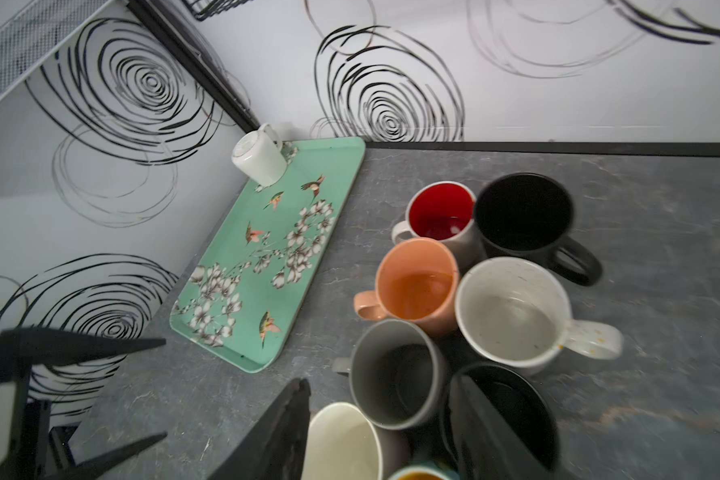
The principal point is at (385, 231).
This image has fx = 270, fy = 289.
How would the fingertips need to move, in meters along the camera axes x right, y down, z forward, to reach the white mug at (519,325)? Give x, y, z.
0.155, 0.043, 0.205

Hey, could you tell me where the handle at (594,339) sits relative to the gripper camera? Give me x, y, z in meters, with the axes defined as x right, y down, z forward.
0.164, 0.074, 0.206

